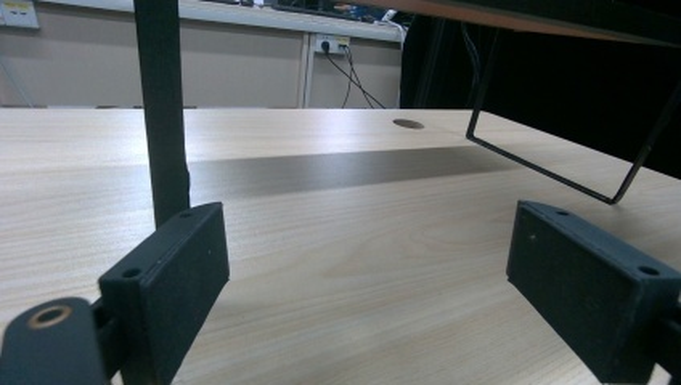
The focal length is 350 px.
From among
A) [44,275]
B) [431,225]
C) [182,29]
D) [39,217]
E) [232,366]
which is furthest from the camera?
[182,29]

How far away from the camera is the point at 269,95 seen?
5.121 ft

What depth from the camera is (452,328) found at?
0.627ft

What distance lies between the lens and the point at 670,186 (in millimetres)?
498

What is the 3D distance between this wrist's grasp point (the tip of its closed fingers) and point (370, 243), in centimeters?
14.6

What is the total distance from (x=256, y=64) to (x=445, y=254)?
1419 mm

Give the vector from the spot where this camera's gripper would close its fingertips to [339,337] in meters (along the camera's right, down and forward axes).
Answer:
(-0.010, 0.065, 0.061)

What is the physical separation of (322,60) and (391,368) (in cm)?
158.0

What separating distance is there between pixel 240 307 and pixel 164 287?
0.13 metres

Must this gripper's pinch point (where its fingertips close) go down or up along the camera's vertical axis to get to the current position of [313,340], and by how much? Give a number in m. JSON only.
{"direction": "down", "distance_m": 0.065}

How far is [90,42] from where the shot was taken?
3.995ft

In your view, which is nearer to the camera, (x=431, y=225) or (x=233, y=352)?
(x=233, y=352)

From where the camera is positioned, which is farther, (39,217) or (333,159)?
(333,159)

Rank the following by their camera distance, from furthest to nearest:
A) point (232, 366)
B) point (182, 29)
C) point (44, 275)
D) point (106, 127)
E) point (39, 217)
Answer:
point (182, 29)
point (106, 127)
point (39, 217)
point (44, 275)
point (232, 366)

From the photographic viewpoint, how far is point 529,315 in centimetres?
20.8

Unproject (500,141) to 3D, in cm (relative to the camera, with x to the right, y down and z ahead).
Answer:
(27.3, -8.8, 59.2)

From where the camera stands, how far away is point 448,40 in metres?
1.34

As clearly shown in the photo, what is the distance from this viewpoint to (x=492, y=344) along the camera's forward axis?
184 mm

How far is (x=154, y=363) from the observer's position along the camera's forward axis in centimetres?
6.3

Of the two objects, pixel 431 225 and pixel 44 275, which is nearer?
pixel 44 275

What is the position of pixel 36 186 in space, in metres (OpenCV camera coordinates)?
(-0.226, -0.005, 0.258)

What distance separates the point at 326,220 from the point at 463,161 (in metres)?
0.27

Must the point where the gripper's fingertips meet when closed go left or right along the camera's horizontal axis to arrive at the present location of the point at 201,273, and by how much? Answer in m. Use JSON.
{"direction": "left", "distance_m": 0.041}

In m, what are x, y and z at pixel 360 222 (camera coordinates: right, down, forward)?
(0.017, 0.023, 0.281)

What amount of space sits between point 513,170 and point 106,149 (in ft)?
1.54

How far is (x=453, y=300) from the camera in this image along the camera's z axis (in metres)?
0.21

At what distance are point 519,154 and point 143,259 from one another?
56.6 centimetres
